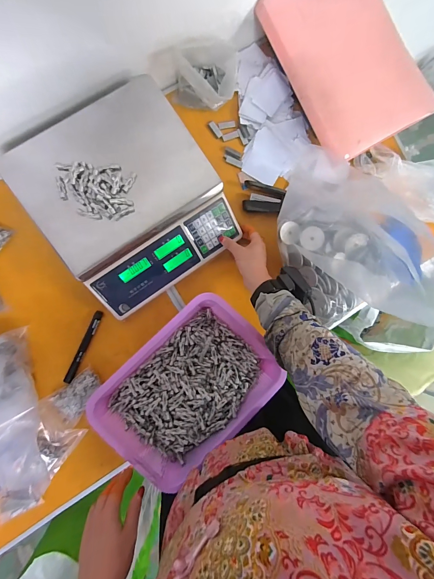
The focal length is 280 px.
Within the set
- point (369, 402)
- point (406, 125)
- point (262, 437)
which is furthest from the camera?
point (406, 125)

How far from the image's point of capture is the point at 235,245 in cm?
52.8

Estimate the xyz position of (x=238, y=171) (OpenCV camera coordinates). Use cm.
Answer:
(4.4, -24.6, 58.6)

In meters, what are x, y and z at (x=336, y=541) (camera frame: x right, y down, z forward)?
(0.078, 0.165, 0.188)

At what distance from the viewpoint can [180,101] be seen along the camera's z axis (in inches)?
21.58

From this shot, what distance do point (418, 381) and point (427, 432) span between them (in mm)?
561

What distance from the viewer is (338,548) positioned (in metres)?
0.184

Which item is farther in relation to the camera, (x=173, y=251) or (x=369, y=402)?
(x=173, y=251)

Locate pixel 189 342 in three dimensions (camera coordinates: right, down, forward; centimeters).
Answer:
(-5.2, 9.9, 53.4)

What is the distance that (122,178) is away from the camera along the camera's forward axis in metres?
0.450

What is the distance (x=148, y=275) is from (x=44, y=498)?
1.444 feet

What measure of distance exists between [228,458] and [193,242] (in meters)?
0.353

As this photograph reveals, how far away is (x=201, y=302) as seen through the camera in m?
0.506

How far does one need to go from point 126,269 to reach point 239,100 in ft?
1.352

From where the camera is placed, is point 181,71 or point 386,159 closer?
point 181,71

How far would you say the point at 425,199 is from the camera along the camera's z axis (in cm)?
54.0

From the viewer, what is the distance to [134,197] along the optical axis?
17.94 inches

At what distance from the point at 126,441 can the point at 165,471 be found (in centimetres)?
8.6

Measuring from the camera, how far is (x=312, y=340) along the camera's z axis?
37.9cm

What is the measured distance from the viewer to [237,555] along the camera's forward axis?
210 mm

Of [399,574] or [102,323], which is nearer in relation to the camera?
[399,574]

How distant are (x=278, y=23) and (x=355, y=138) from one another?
0.236 metres

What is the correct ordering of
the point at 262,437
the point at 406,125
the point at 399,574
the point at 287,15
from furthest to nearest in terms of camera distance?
the point at 406,125
the point at 287,15
the point at 262,437
the point at 399,574
